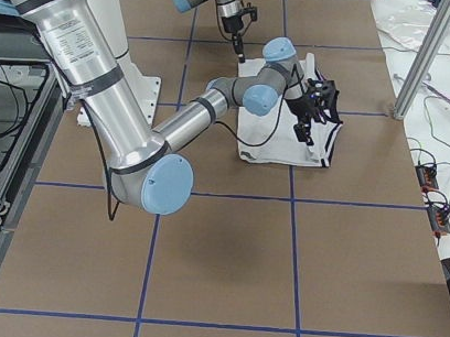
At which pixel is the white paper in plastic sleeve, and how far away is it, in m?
(405, 20), 1.977 m
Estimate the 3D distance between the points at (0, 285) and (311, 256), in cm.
83.7
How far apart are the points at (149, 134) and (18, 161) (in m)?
1.90
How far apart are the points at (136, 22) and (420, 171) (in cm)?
131.7
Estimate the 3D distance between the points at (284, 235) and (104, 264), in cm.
50.8
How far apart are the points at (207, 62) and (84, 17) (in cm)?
106.4
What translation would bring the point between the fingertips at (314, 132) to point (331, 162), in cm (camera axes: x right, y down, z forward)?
7.6, 8.0, 9.3
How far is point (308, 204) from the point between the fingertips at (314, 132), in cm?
21.6
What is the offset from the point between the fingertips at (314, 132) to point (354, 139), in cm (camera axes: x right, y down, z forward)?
17.6, -0.8, 16.7
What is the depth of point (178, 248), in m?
1.15
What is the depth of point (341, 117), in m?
1.45
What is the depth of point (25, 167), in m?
2.40
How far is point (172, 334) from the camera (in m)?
1.00
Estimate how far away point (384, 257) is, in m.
1.13
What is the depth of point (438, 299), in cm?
105.7
